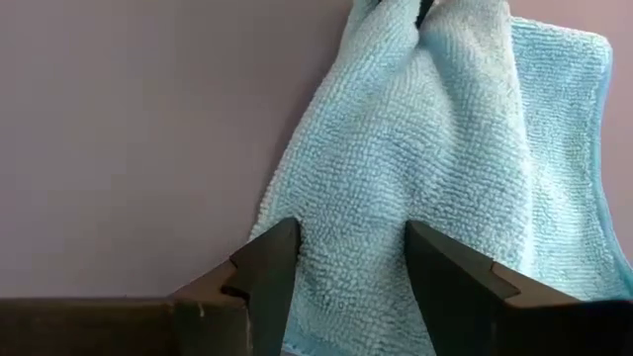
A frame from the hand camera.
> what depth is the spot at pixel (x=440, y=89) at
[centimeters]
12.7 centimeters
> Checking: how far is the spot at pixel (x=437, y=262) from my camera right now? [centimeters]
8.3 centimeters
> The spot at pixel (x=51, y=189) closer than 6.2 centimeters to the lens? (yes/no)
No
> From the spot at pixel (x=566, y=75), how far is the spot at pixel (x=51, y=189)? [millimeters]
219 millimeters
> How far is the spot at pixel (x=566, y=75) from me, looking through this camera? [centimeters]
15.5 centimeters
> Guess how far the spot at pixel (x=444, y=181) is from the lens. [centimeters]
11.7 centimeters
